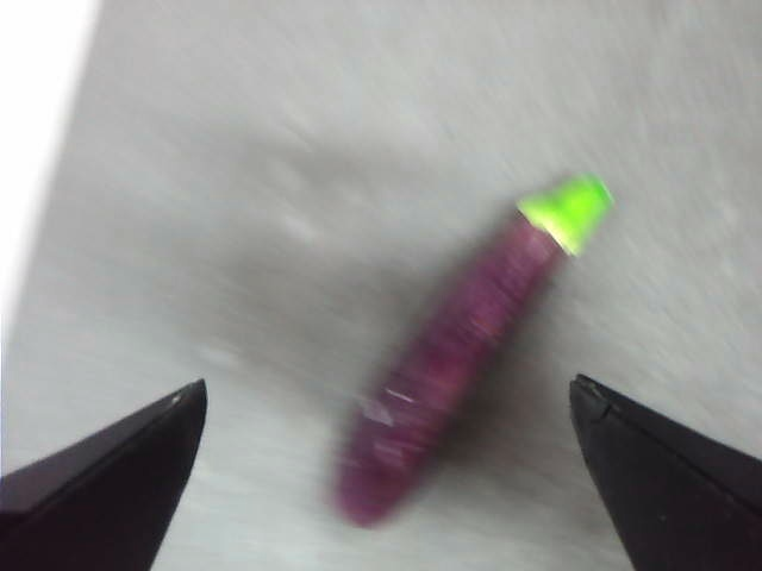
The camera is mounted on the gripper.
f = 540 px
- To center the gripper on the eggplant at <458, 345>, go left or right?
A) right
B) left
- A) right
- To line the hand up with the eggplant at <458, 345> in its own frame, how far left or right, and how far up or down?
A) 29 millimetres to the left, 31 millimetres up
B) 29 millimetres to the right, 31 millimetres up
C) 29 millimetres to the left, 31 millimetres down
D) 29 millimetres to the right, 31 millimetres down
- D) 29 millimetres to the right, 31 millimetres down
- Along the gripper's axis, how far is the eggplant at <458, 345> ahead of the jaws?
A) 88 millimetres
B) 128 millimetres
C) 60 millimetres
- A) 88 millimetres
